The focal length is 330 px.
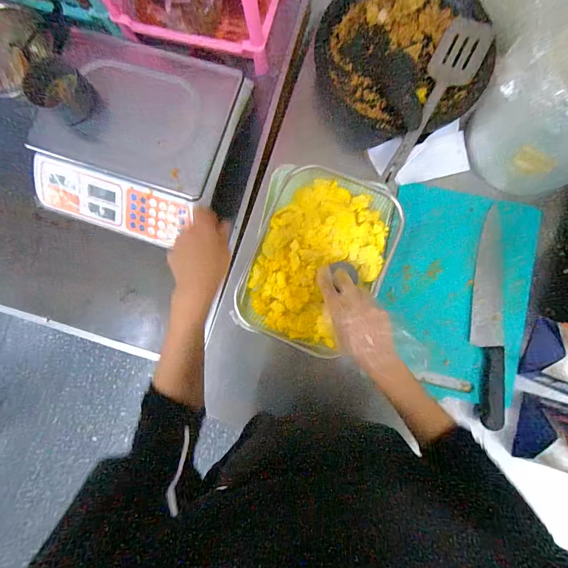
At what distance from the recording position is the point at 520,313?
1.848 ft

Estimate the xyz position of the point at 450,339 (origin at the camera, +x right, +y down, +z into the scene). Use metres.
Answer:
(0.283, 0.094, 0.566)

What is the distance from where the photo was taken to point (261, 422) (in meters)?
0.42

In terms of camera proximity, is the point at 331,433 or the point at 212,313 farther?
the point at 212,313

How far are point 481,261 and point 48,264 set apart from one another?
2.735ft

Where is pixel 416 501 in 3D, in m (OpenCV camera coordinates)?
(0.150, 0.246, 0.377)

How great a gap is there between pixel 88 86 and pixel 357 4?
0.49 meters

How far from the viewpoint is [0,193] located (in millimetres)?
647

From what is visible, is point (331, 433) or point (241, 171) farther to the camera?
point (241, 171)

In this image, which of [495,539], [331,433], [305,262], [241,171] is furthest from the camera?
[241,171]

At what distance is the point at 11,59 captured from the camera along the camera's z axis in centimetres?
62.2

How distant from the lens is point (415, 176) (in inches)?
24.01

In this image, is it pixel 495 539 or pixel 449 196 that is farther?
pixel 449 196

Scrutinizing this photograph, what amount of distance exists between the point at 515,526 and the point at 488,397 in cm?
23.7

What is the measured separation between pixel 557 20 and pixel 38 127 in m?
0.80

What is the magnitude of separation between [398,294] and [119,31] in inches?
28.52

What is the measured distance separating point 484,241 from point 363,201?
21.9 cm

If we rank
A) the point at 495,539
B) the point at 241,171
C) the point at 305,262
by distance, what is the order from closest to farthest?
the point at 495,539 → the point at 305,262 → the point at 241,171

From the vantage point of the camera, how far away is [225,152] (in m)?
0.57

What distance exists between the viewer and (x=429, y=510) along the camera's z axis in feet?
1.21

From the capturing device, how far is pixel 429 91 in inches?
22.21

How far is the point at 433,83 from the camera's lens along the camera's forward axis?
568 millimetres

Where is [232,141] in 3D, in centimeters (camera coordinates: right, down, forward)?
(-9.0, -24.9, 58.2)
